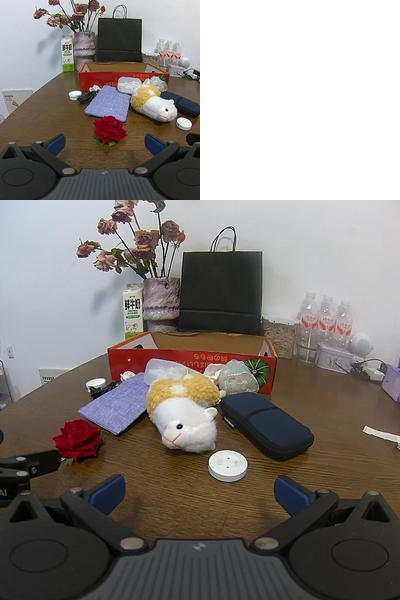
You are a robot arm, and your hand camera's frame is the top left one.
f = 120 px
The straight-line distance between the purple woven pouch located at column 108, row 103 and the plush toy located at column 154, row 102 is 108 millimeters.
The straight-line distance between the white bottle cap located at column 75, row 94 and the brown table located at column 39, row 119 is 135 millimeters.
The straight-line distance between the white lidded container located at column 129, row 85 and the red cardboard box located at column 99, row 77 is 100 millimeters.
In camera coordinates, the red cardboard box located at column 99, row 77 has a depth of 378 millimeters.
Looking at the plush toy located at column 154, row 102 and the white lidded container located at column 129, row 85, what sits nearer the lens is the plush toy.
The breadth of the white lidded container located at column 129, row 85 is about 61 millimeters.
